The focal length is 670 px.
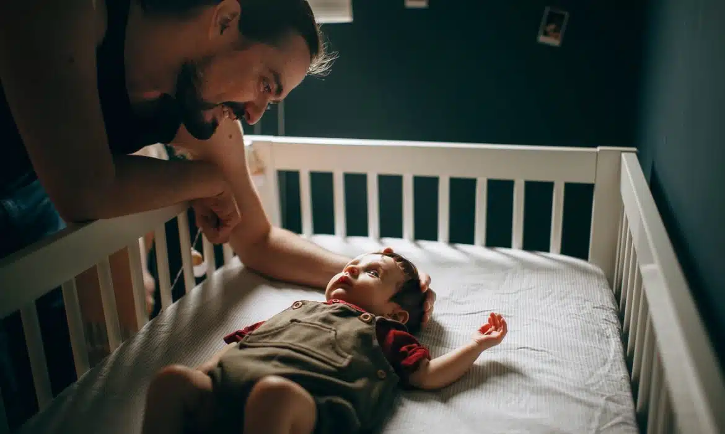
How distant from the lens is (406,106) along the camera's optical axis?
2195 mm

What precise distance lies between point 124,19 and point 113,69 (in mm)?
79

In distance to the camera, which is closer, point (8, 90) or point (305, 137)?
point (8, 90)

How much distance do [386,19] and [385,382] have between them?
1.38 metres

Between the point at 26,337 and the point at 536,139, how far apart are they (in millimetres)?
1544

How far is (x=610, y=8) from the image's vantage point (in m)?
1.93

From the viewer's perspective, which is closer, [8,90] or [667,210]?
[8,90]

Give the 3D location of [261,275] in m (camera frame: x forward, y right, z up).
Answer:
(1.59, -0.24, -0.14)

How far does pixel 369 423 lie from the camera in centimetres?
104

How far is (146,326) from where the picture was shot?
1.39 m

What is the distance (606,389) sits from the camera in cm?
114

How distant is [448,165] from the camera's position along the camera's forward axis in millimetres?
1750

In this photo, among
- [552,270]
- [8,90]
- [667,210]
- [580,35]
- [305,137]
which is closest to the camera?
[8,90]

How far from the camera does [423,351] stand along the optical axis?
3.82 feet

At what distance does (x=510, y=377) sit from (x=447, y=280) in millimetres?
410

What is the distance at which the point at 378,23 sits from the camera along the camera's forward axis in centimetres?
216

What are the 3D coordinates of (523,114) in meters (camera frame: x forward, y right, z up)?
(2.08, 0.50, 0.32)

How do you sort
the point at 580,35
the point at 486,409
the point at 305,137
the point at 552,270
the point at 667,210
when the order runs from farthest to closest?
1. the point at 305,137
2. the point at 580,35
3. the point at 552,270
4. the point at 667,210
5. the point at 486,409

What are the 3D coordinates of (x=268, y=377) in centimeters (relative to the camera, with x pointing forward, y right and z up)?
(96, -14, -23)

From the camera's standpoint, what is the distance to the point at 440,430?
1.05 meters

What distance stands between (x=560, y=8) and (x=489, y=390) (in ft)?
4.19

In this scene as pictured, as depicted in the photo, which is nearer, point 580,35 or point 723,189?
point 723,189

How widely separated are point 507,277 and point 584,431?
0.56 m
